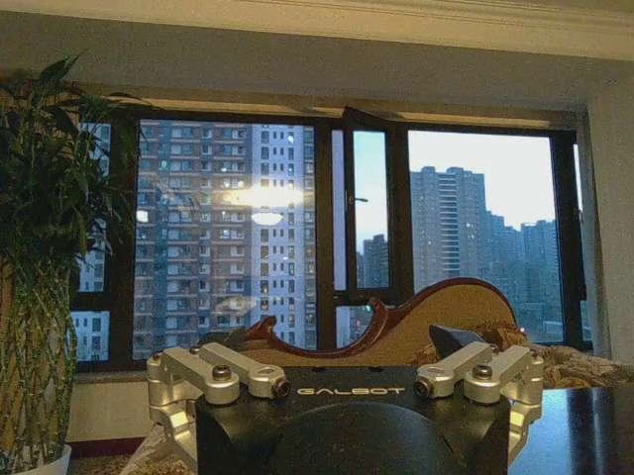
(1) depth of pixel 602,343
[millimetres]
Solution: 2288 mm
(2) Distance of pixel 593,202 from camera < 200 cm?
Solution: no
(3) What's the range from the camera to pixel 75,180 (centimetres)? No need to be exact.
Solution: 150 cm
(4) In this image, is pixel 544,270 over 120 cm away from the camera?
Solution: yes
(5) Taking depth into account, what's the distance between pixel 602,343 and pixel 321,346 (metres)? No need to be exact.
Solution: 1.67 m
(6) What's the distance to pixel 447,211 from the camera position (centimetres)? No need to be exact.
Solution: 266 cm
